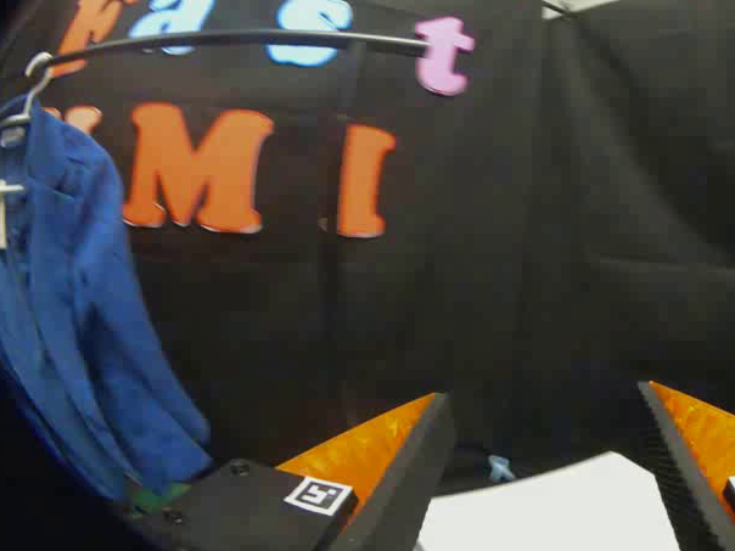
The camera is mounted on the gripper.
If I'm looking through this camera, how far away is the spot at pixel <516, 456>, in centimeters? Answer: about 131.8 centimeters
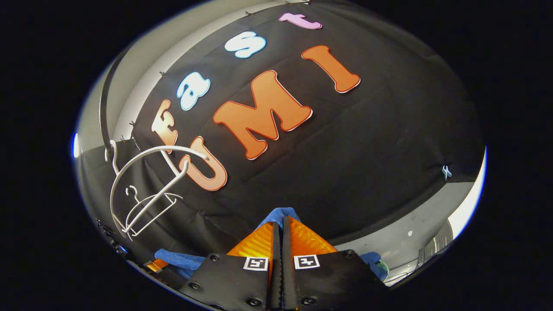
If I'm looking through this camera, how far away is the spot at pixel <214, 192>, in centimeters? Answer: about 77.8 centimeters
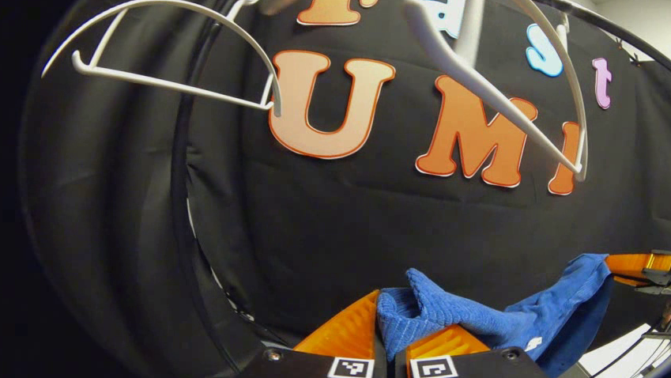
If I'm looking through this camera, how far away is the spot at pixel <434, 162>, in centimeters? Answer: about 61.6 centimeters
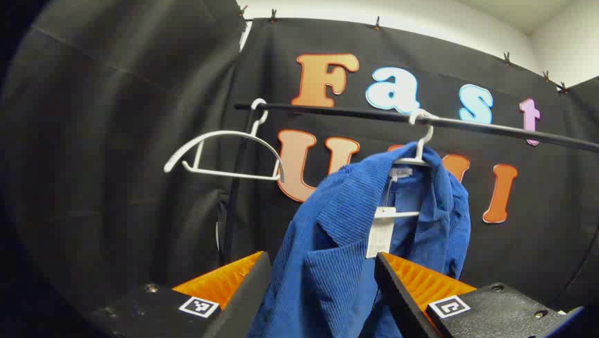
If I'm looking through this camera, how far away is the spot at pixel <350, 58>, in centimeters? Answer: about 82.8 centimeters
